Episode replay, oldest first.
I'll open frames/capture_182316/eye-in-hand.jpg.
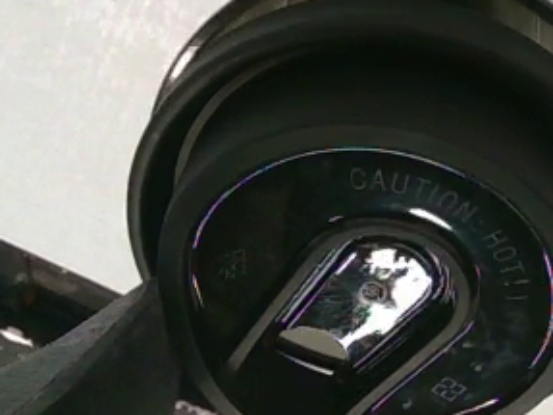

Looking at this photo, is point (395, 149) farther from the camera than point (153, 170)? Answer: No.
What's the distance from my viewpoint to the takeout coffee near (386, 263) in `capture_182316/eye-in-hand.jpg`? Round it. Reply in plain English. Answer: The takeout coffee near (386, 263) in `capture_182316/eye-in-hand.jpg` sits about 0.13 meters away.
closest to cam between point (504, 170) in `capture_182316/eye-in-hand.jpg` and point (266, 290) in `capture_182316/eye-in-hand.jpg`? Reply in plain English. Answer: Should be point (504, 170) in `capture_182316/eye-in-hand.jpg`.
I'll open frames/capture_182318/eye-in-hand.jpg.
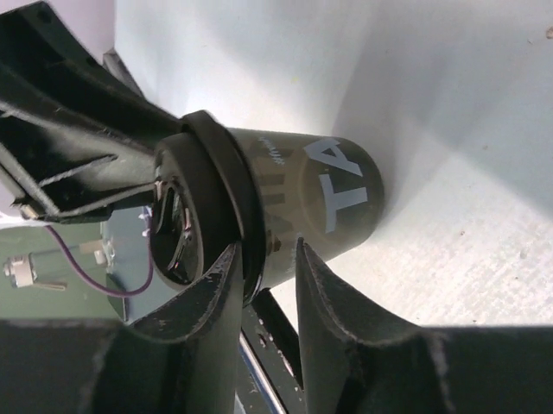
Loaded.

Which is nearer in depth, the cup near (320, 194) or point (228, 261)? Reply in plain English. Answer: That would be point (228, 261).
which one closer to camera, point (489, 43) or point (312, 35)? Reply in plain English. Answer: point (489, 43)
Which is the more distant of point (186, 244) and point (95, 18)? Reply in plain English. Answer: The farther one is point (95, 18).
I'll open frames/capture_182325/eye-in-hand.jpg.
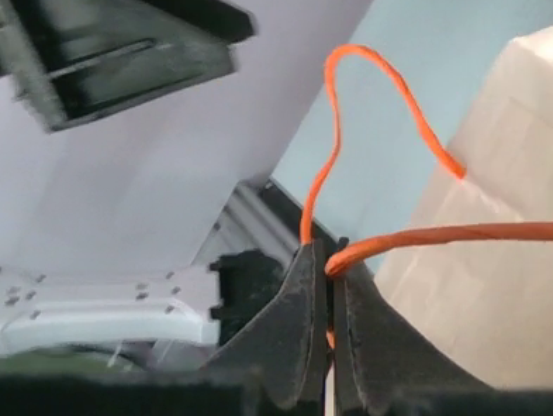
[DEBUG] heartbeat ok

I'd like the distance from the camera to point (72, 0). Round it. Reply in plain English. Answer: About 0.26 meters.
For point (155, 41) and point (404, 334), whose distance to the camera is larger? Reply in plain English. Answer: I think point (155, 41).
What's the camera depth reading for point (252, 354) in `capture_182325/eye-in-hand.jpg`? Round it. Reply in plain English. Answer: That's 0.08 meters.
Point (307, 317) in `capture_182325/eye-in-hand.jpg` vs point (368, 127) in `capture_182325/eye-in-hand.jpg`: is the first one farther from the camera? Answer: No.
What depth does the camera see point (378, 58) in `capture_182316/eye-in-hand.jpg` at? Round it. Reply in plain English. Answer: Its depth is about 0.12 meters.
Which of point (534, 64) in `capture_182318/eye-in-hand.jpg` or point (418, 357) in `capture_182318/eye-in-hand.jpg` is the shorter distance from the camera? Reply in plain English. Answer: Should be point (418, 357) in `capture_182318/eye-in-hand.jpg`.
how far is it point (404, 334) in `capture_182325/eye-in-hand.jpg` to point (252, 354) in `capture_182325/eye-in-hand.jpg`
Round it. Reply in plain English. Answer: Just about 0.02 meters.
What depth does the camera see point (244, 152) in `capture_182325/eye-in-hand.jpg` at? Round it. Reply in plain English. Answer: I'd say 0.88 meters.
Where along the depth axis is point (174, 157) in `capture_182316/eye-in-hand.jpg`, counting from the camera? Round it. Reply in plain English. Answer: Point (174, 157) in `capture_182316/eye-in-hand.jpg` sits about 0.14 meters away.
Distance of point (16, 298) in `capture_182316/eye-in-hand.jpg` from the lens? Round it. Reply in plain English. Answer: I'd estimate 0.31 meters.
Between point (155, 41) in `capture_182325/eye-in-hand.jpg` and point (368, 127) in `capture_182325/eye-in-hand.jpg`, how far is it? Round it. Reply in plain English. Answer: It's about 0.47 meters.
